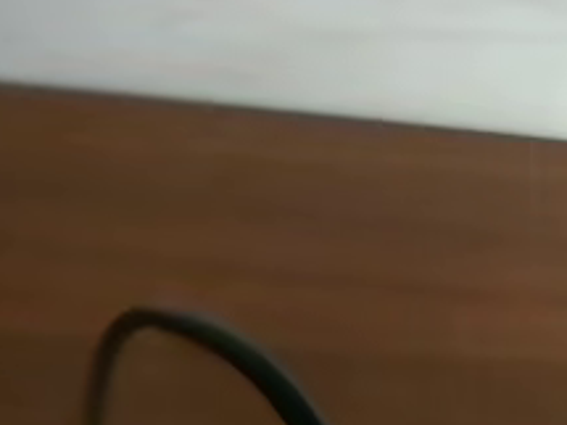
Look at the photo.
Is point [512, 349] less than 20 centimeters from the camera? Nope.
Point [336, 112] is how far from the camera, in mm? About 535 millimeters.
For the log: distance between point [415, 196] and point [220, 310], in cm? About 13.6 centimeters.
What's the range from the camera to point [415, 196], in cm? About 51.2 centimeters.
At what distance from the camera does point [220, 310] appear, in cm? About 47.0 centimeters.
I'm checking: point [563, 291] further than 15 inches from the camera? Yep.
